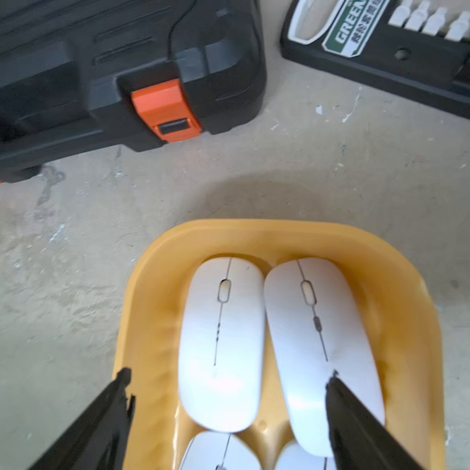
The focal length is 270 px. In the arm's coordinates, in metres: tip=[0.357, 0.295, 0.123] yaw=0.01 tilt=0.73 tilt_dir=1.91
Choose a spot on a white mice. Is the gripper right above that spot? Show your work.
White mice: pixel (314, 322)
Spot straight below the gripper: (260, 354)
Gap right in the picture ~ 0.034 m
Gap up in the picture ~ 0.020 m
Picture right, in the arm's axes = (cos(yaw), sin(yaw)) = (cos(0.01), sin(0.01)) = (1.000, 0.010)
Picture up, in the arm's axes = (-sin(yaw), cos(yaw)) = (-0.010, 1.000)
Move = gap right * picture right + gap up * picture up = 0.034 * (1.000, 0.010) + 0.020 * (-0.010, 1.000) = (0.034, 0.020) m
Target = tip + move = (0.357, 0.295) + (0.034, 0.020) = (0.391, 0.315) m
Length of the move = sqrt(0.034**2 + 0.020**2) = 0.039 m
Lined up (within 0.02 m)? 0.039 >= 0.02, so no
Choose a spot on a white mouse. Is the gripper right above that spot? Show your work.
White mouse: pixel (218, 457)
Spot straight below the gripper: (260, 354)
Gap right in the picture ~ -0.030 m
Gap up in the picture ~ -0.062 m
Picture right, in the arm's axes = (cos(yaw), sin(yaw)) = (cos(0.01), sin(0.01)) = (1.000, 0.010)
Picture up, in the arm's axes = (-sin(yaw), cos(yaw)) = (-0.010, 1.000)
Move = gap right * picture right + gap up * picture up = -0.030 * (1.000, 0.010) + (-0.062) * (-0.010, 1.000) = (-0.029, -0.062) m
Target = tip + move = (0.357, 0.295) + (-0.029, -0.062) = (0.328, 0.233) m
Length of the move = sqrt((-0.029)**2 + (-0.062)**2) = 0.068 m
Lined up (within 0.02 m)? 0.068 >= 0.02, so no
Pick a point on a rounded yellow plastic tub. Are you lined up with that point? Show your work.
Rounded yellow plastic tub: pixel (387, 283)
Spot straight below the gripper: (260, 354)
Gap right in the picture ~ 0.073 m
Gap up in the picture ~ 0.040 m
Picture right, in the arm's axes = (cos(yaw), sin(yaw)) = (cos(0.01), sin(0.01)) = (1.000, 0.010)
Picture up, in the arm's axes = (-sin(yaw), cos(yaw)) = (-0.010, 1.000)
Move = gap right * picture right + gap up * picture up = 0.073 * (1.000, 0.010) + 0.040 * (-0.010, 1.000) = (0.073, 0.041) m
Target = tip + move = (0.357, 0.295) + (0.073, 0.041) = (0.430, 0.336) m
Length of the move = sqrt(0.073**2 + 0.041**2) = 0.084 m
Lined up (within 0.02 m)? 0.084 >= 0.02, so no
